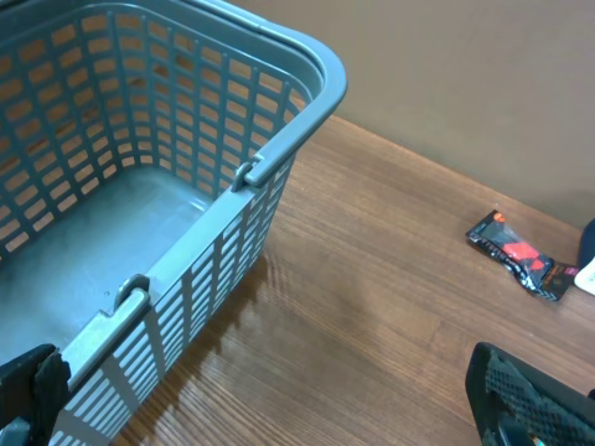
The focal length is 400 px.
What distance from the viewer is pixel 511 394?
81mm

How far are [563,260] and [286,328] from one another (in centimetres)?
43.3

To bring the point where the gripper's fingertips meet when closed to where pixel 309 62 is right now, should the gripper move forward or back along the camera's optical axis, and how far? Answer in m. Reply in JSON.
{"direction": "forward", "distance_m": 0.242}

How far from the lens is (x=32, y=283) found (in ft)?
1.41

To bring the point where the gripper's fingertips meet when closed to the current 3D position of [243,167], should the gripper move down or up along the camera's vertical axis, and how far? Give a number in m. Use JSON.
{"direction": "up", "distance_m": 0.067}

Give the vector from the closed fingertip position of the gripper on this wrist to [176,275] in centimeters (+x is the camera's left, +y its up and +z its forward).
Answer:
(5.4, 0.7, 10.9)

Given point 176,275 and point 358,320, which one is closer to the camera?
point 176,275

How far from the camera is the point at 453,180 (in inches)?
27.12

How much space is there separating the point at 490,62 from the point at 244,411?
0.56 meters

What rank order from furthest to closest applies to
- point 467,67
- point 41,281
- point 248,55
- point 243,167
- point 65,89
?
point 467,67 > point 41,281 > point 65,89 > point 248,55 > point 243,167

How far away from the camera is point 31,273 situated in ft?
1.42

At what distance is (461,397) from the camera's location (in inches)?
18.44

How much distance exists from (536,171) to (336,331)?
422 mm

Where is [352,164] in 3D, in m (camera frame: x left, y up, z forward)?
(-0.090, 0.098, 0.676)

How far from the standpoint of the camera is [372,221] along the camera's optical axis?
608mm

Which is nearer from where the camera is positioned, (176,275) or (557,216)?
(176,275)

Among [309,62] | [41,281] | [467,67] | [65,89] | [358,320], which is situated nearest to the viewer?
[309,62]

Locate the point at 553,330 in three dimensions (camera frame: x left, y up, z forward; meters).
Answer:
(-0.331, -0.139, 0.543)

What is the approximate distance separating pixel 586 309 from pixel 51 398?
0.66 m

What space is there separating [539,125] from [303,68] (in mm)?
434

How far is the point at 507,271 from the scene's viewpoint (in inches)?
23.20

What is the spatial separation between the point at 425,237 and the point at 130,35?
1.531 feet

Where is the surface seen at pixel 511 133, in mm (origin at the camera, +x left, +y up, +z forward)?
(-324, 137, 634)

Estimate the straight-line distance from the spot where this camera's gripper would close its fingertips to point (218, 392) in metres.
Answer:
0.37

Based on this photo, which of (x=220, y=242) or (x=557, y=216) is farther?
(x=557, y=216)

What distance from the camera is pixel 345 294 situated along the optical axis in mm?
525

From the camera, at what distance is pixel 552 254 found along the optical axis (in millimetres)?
623
